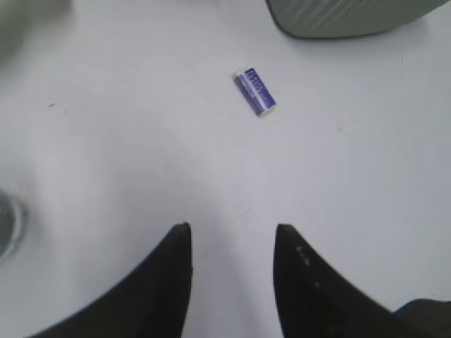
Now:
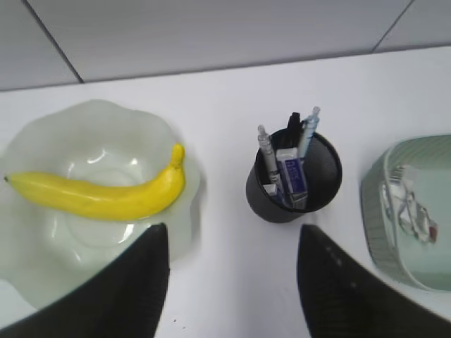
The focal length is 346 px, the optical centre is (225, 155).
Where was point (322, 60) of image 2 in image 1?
out of view
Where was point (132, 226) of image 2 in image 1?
out of view
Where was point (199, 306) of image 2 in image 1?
[79, 85]
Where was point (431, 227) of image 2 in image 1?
out of view
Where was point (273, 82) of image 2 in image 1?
out of view
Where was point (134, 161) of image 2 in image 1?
out of view
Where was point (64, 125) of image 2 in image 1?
out of view
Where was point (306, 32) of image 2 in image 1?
out of view
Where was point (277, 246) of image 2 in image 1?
[172, 11]
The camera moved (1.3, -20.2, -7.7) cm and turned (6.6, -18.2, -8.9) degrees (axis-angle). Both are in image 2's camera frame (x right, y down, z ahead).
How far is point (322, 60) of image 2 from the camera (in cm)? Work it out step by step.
In image 1: out of view, so can't triangulate
Depth by eye: about 48.8 cm
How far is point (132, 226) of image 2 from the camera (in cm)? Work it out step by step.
In image 1: out of view, so can't triangulate
Depth by eye: about 41.1 cm
